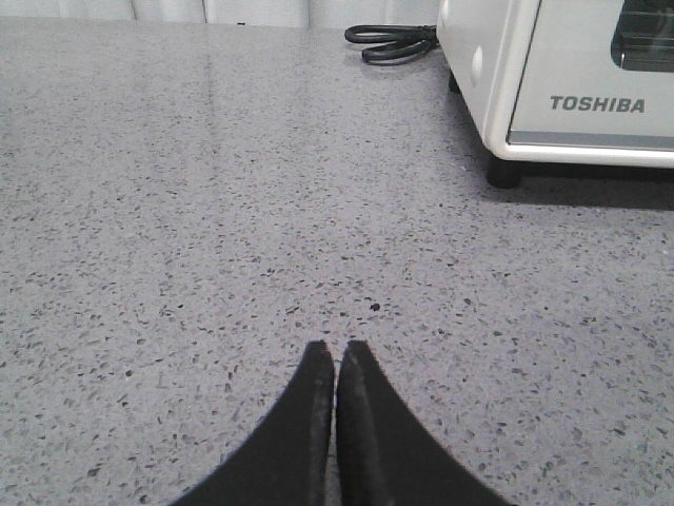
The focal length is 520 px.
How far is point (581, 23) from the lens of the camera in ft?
0.681

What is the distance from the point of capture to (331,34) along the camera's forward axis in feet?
1.713

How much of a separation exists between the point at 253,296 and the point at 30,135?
0.676ft

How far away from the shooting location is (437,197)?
10.38 inches

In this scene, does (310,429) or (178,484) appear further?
(178,484)

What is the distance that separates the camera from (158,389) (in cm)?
16.4

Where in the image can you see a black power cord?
(390, 42)

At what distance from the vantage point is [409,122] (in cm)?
34.4

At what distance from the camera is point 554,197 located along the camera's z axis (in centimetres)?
26.6

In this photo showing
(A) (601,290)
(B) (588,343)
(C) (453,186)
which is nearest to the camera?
(B) (588,343)

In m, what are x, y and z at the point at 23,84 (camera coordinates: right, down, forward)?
(-0.229, -0.107, 0.383)

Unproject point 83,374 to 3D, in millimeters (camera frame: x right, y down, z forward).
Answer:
(-82, 46, 169)

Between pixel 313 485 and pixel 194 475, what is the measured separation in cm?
9.3

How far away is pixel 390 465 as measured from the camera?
0.069m

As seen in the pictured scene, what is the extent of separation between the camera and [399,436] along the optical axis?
7.6cm

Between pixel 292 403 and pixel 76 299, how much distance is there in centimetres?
14.5

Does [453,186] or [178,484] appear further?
[453,186]

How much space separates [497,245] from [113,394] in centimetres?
16.3
